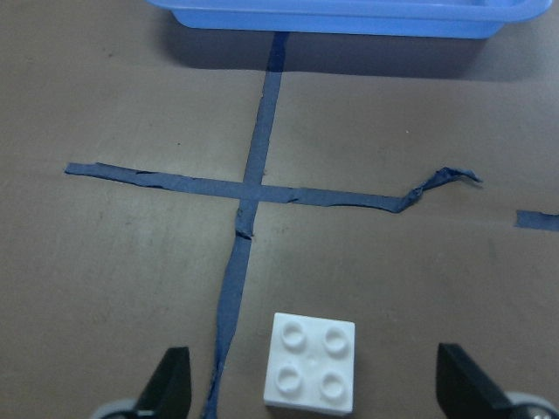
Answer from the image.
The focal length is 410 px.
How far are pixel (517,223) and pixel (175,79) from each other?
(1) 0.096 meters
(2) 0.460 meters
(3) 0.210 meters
3
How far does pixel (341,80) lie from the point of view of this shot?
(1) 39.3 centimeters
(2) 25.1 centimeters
2
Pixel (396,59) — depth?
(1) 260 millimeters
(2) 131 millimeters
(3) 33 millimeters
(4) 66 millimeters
1
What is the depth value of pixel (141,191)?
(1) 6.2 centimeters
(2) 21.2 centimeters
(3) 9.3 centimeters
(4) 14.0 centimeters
2
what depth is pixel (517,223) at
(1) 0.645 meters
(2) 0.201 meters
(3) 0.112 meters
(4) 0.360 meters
2
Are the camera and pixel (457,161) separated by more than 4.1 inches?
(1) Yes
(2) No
1
